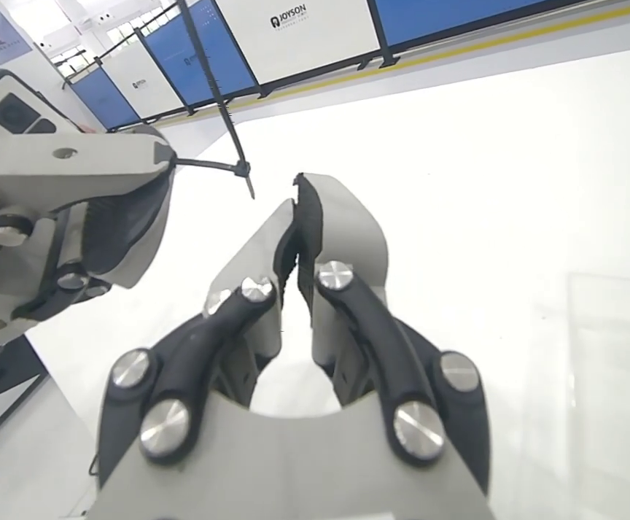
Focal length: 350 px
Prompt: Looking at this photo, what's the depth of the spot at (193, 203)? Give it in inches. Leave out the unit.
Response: 21.1

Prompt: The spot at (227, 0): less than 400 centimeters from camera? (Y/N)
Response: Y

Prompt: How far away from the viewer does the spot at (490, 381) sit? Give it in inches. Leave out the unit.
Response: 8.2

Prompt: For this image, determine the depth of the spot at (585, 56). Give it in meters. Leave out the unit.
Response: 1.341

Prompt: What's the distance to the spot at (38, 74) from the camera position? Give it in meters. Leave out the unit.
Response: 3.596

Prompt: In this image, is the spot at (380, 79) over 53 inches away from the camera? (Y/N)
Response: Y

